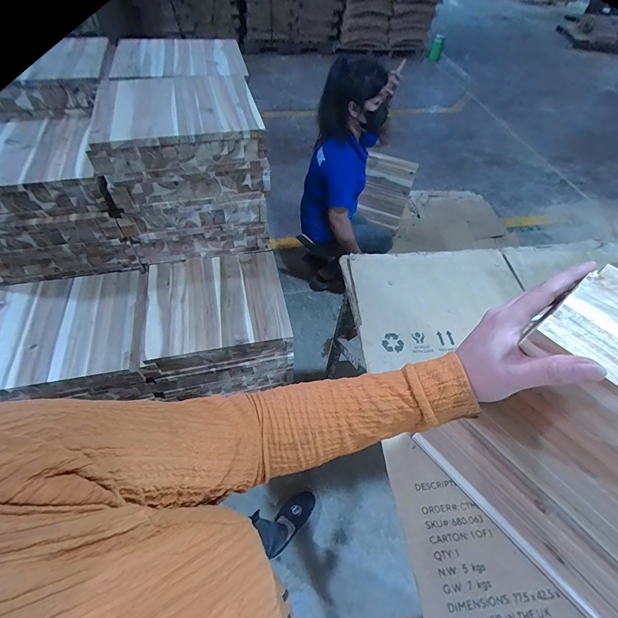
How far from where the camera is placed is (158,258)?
100.5 centimetres

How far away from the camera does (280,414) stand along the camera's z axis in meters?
0.327

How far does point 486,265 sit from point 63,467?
90.0 centimetres

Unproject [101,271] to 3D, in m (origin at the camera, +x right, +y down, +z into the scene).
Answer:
(-0.597, -0.108, 0.949)

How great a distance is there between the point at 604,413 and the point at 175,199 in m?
0.928

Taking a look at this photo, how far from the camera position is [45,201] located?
74.6 centimetres

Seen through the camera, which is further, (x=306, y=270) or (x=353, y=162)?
(x=306, y=270)

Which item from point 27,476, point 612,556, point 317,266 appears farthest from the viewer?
point 317,266

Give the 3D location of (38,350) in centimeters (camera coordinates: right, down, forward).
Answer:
(-67.3, 10.2, 82.1)

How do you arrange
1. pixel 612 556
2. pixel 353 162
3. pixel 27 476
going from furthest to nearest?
pixel 353 162, pixel 612 556, pixel 27 476

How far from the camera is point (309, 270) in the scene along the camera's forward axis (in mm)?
1832

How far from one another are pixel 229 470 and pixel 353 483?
1128 millimetres

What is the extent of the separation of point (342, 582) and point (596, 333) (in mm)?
1238

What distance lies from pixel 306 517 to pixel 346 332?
67.2 centimetres

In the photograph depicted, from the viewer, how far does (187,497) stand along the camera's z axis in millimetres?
253

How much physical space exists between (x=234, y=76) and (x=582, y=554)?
1.258 m

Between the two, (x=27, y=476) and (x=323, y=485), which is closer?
(x=27, y=476)

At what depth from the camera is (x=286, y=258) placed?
1929 millimetres

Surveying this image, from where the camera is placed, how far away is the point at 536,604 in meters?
0.456

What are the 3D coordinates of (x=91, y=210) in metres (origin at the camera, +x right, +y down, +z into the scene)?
(-0.537, -0.243, 0.814)

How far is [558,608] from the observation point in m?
0.455

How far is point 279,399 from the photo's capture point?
33.7cm

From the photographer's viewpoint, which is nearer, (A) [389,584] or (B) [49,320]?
(B) [49,320]
